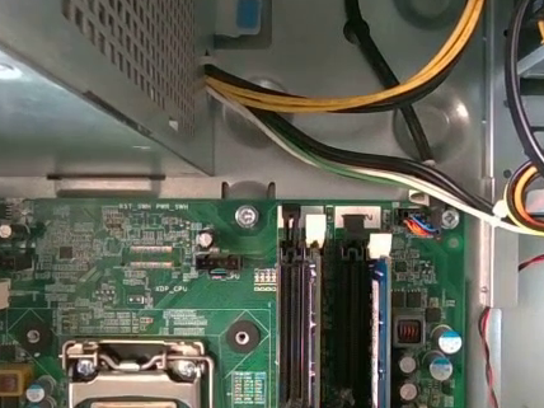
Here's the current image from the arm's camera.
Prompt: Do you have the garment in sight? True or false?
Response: false

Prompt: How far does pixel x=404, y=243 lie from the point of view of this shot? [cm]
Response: 17.9 cm

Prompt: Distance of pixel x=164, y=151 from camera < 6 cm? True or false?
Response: false

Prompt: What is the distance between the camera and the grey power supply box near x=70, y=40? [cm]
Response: 6.2 cm

